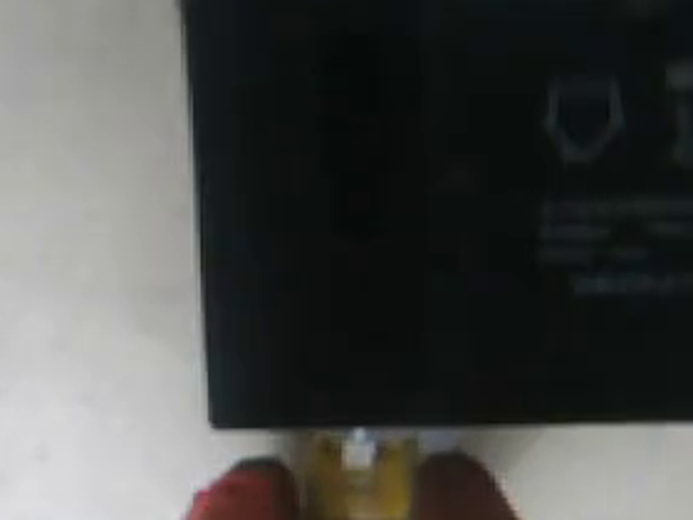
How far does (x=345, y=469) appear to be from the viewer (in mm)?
113

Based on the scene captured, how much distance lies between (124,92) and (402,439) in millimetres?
43

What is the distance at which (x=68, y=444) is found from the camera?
0.427 ft

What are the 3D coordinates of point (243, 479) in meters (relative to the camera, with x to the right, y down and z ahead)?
(-0.009, 0.019, 0.108)

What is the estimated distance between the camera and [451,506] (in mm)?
104

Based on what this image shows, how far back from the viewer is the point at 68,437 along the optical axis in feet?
0.43

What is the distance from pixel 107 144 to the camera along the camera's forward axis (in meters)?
0.12

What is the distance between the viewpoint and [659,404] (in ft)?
0.33

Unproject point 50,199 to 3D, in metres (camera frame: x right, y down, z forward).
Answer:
(-0.030, -0.006, 0.122)

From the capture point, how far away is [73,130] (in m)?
0.12

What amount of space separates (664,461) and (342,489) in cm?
4.2

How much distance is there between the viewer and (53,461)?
0.13 meters

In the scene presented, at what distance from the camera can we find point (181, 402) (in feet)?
0.43

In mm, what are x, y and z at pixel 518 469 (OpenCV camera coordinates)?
(19, 23, 135)

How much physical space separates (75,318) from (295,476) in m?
0.03
